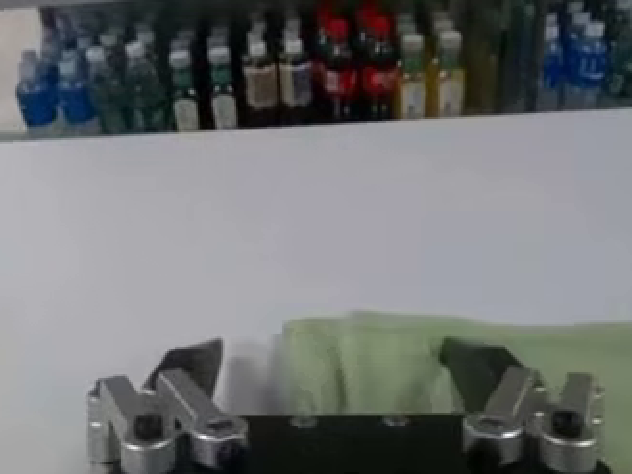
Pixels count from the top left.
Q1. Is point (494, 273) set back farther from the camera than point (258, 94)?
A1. no

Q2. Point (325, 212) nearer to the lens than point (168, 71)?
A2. yes

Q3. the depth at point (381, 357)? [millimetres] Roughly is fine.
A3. 235 mm

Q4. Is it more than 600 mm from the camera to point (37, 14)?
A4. yes

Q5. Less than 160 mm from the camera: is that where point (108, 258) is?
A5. no

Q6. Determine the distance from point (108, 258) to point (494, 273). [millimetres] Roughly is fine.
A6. 172 mm

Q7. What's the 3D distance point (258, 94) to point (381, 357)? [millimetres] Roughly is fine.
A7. 1010 mm

